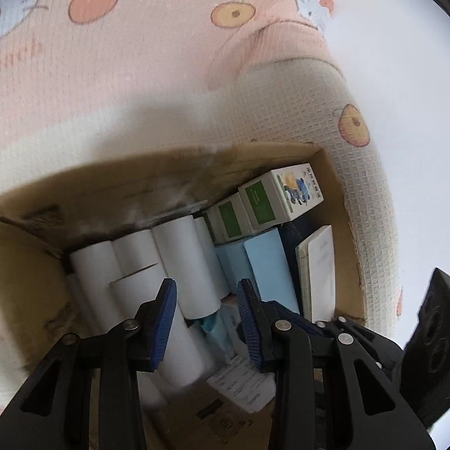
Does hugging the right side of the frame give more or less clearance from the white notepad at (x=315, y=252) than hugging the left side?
Less.
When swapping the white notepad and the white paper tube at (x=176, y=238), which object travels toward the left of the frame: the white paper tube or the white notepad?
The white notepad.
